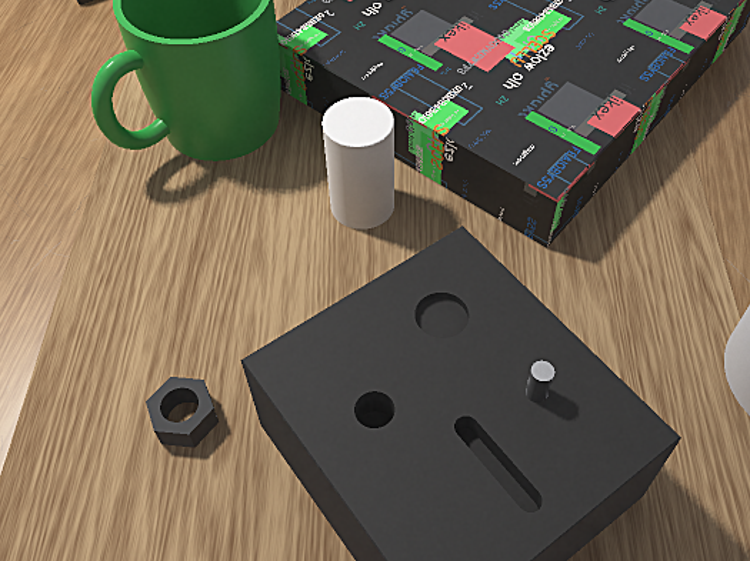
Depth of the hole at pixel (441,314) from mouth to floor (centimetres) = 0.4 centimeters
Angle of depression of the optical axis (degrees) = 55 deg
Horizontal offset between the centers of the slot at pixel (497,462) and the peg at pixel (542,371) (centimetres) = 3.2 centimeters
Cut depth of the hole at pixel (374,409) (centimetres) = 1.6 centimeters
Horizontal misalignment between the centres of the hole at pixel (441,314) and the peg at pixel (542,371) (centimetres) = 4.8 centimeters
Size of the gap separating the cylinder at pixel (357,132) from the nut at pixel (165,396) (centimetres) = 11.2 centimeters
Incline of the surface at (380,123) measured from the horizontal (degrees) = 0 deg
